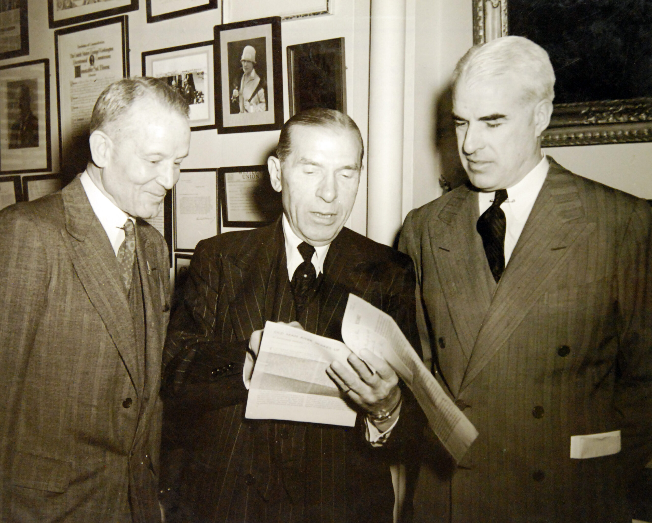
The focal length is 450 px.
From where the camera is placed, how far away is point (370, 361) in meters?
1.22

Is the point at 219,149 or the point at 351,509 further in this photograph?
the point at 219,149

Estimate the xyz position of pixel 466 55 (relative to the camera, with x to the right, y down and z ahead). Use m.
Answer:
(0.46, -0.67, 1.45)

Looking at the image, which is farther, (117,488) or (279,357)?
(117,488)

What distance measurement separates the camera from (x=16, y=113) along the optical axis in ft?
10.2

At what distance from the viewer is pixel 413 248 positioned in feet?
5.64

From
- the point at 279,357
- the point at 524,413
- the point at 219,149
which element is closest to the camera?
the point at 279,357

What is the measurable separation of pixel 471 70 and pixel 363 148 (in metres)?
0.43

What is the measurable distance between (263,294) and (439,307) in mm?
612

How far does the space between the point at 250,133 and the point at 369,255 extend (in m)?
1.23

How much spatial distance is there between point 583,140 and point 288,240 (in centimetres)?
120

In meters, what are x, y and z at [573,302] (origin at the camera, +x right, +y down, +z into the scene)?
(0.75, 0.12, 1.36)

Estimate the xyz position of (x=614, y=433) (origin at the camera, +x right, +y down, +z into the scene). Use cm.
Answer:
(90, 54, 139)

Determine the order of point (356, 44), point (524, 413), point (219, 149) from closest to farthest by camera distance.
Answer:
point (524, 413), point (356, 44), point (219, 149)

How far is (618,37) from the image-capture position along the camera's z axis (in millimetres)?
1528

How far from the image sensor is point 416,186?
2.12 metres

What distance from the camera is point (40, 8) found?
117 inches

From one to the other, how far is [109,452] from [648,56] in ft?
7.27

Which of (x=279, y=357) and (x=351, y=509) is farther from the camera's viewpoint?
(x=351, y=509)

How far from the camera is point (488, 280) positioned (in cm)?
147

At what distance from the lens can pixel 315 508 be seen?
1408 mm

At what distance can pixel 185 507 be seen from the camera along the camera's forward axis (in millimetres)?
1551

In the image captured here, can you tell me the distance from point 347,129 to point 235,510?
126 centimetres
